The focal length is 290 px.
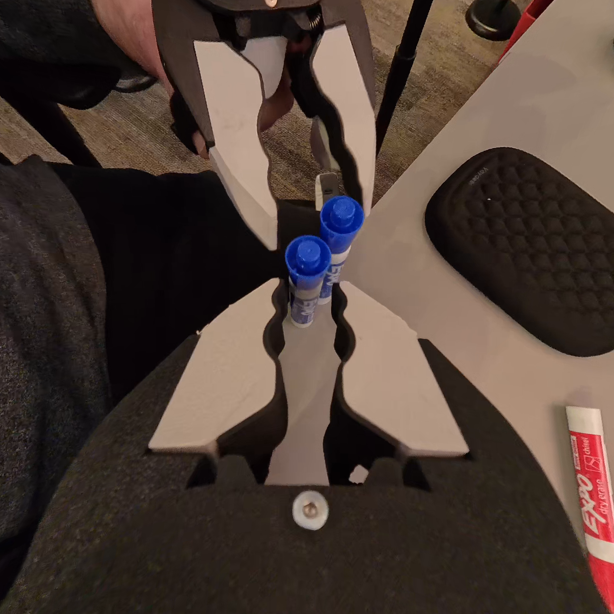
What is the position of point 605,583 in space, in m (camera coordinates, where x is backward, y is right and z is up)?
(-0.180, 0.187, -0.173)

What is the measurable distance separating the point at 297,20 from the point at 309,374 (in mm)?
203

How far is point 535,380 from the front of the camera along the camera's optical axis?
0.224 meters

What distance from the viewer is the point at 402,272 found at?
24.2 centimetres

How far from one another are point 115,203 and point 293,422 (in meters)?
0.262

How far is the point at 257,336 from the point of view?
92 millimetres

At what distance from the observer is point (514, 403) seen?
21.9cm

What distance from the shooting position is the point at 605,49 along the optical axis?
1.234ft

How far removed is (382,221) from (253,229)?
0.459 feet

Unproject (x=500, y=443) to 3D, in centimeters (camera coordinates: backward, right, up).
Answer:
(-6.3, 4.2, -3.0)

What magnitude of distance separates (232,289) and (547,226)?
27.2 centimetres

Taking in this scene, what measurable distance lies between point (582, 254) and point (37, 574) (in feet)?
1.085

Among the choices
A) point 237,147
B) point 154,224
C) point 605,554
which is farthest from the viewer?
point 154,224

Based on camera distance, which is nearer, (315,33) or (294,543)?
(294,543)

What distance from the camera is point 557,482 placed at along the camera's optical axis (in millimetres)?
207

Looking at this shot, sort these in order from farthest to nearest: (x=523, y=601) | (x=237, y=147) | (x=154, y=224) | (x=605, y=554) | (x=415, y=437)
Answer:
(x=154, y=224), (x=605, y=554), (x=237, y=147), (x=415, y=437), (x=523, y=601)

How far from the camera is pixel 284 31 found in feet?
0.480

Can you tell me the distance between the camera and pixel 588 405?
0.221 meters

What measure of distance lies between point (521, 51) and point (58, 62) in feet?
1.401

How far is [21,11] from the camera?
0.183 metres

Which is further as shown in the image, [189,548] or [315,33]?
[315,33]

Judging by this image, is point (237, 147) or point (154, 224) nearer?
point (237, 147)

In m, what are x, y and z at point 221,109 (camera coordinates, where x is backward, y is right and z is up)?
(-0.132, -0.038, 0.089)
